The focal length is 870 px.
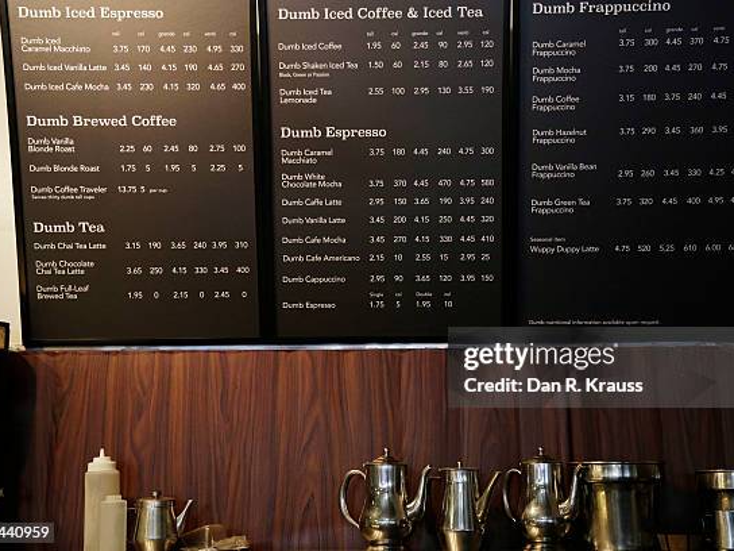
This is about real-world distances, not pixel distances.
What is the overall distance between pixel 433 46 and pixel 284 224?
0.71 meters

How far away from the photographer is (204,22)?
264 cm

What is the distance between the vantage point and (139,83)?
267 centimetres

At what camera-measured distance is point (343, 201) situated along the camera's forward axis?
2.67 meters

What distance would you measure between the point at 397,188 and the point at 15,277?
1.26 m

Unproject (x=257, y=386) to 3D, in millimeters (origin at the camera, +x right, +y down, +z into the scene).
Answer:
(-338, 342, 2678)

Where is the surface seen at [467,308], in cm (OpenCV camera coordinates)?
(31, 10, 264)

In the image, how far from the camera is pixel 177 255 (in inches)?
106

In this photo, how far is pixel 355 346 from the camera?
8.82ft

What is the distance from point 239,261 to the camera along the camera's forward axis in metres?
2.67

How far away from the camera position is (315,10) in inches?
104

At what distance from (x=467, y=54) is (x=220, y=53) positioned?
748 mm

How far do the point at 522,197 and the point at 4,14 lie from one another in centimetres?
167

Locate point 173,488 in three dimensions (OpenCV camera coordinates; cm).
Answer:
(-59, 64, 265)

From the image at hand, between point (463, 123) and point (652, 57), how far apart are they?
600 mm

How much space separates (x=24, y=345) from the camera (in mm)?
2721

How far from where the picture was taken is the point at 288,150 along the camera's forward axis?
2.67 meters

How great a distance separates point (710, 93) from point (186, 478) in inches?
77.2
